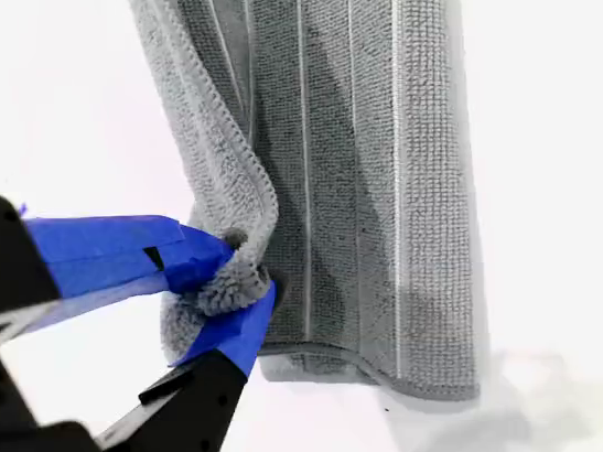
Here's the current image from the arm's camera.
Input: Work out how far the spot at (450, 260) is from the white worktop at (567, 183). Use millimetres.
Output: Looks like 36 millimetres.
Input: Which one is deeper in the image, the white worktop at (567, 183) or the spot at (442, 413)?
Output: Probably the spot at (442, 413).
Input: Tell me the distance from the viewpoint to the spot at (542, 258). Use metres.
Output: That's 0.136 metres.
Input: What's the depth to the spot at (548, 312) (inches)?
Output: Its depth is about 5.5 inches.
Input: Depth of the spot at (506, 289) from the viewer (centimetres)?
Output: Close to 14.3 centimetres.
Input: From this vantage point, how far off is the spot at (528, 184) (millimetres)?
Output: Estimated at 134 millimetres.
